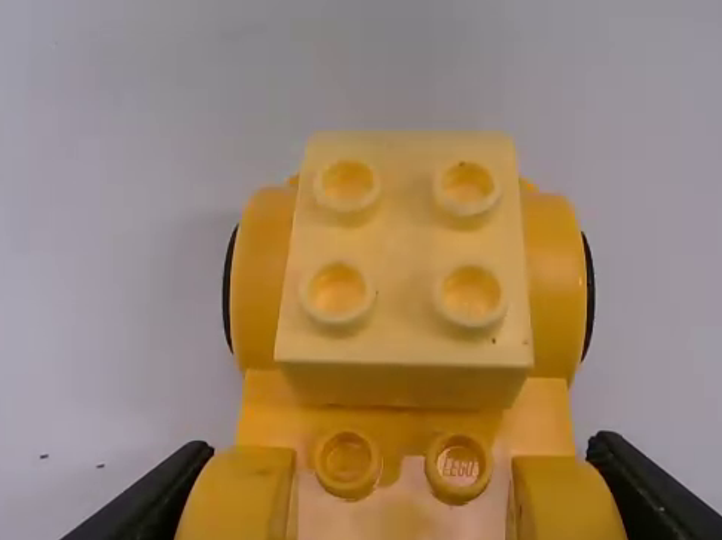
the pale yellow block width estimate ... 3.2 centimeters
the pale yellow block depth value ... 8.0 centimeters
